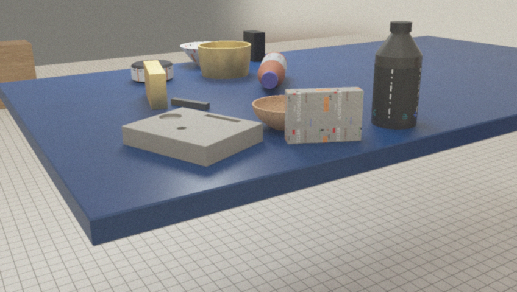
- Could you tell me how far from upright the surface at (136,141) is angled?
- ~0 deg
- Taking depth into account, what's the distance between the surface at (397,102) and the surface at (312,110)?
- ~138 mm
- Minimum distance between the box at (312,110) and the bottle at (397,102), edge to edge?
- ~56 mm
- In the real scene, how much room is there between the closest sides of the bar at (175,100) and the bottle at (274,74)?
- ~130 mm
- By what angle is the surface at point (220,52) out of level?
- ~88 deg
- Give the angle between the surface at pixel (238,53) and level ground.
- ~87 deg
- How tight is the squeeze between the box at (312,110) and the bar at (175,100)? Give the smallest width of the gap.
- ~193 mm
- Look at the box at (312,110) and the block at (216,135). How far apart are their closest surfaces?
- ~30 mm
